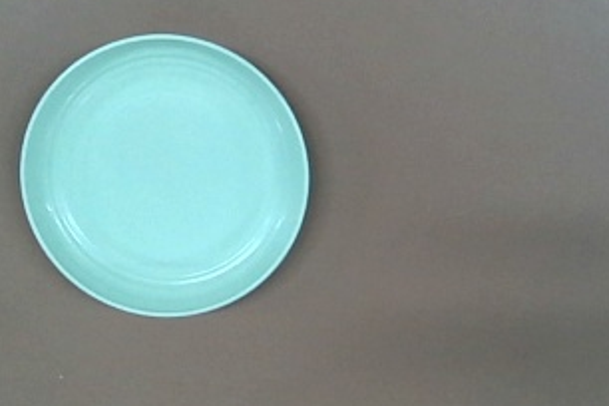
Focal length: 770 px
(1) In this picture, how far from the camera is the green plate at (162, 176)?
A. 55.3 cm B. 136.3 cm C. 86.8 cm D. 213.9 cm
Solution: A
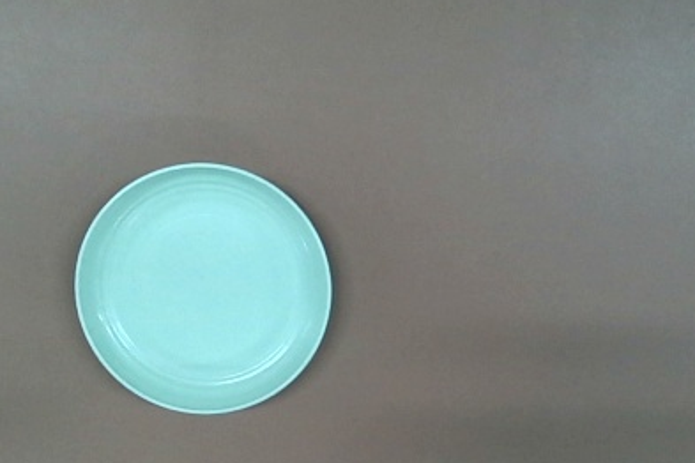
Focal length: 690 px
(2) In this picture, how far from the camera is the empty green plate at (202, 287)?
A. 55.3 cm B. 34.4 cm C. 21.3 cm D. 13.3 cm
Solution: A
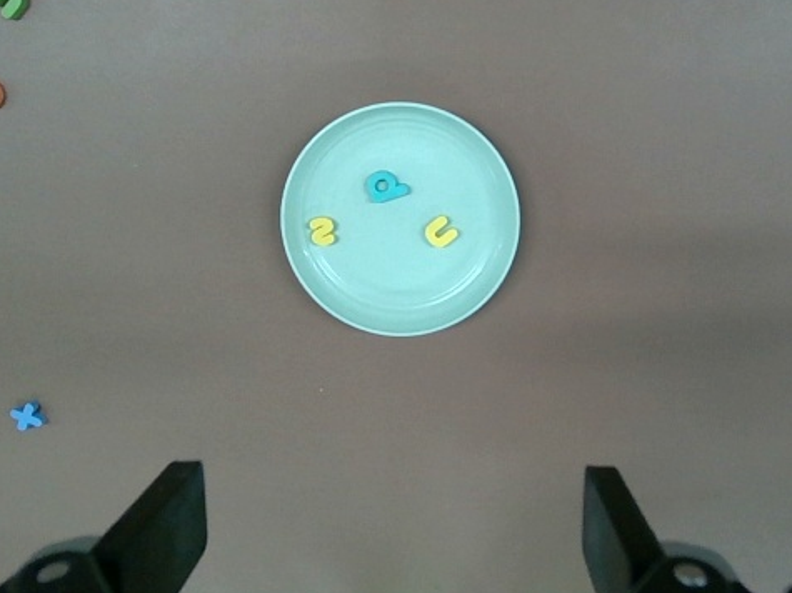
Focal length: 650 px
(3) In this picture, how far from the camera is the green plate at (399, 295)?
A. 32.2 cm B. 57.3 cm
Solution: B
